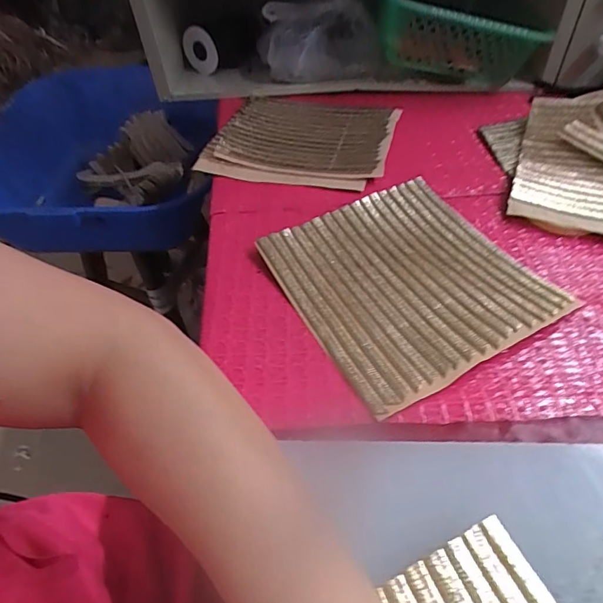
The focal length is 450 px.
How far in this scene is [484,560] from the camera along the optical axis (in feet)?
0.726

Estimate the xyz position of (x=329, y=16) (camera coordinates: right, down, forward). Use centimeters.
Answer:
(3.9, -40.1, 63.6)

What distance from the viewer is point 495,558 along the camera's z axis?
0.729 ft

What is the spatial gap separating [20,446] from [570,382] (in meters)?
1.249

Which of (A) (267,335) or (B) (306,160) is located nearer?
(A) (267,335)

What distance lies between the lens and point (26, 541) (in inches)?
13.13

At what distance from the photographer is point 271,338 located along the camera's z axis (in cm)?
38.0

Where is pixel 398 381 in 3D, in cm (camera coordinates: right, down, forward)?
(7.3, 6.0, 34.0)

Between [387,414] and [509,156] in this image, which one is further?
[509,156]

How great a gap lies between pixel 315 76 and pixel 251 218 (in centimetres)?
29.9

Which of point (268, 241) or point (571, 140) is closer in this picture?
point (268, 241)

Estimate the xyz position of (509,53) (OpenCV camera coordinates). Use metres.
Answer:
(0.279, -0.333, 0.608)

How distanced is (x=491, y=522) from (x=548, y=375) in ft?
0.528

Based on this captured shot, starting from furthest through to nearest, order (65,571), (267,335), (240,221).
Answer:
1. (240,221)
2. (267,335)
3. (65,571)

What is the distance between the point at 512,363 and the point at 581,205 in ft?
0.708

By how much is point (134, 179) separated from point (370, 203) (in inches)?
29.48

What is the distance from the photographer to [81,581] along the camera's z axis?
306 mm

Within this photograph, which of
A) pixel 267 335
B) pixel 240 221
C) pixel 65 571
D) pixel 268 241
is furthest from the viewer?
pixel 240 221

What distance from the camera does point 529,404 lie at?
1.087 ft

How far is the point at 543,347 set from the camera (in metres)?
0.367

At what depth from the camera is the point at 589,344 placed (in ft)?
1.209

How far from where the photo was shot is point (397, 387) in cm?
33.5
